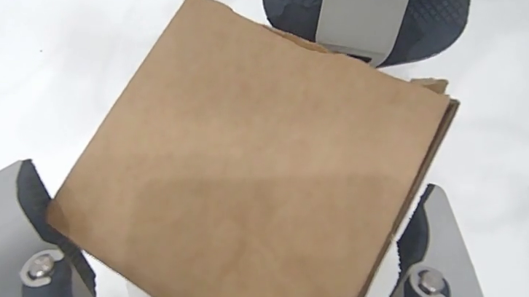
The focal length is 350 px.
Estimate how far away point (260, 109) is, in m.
0.090
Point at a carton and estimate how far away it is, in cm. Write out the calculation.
Position in the image: (251, 210)
Edges: (115, 103), (389, 244)
Size in the image = √((389 − 115)² + (244 − 103)²) = 308 px
Real size ≈ 7.8 cm
Distance = focal length × real size ÷ size in the image = 350 × 7.8 ÷ 308 = 8.9 cm
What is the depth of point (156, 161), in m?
0.088
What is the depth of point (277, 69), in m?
0.092
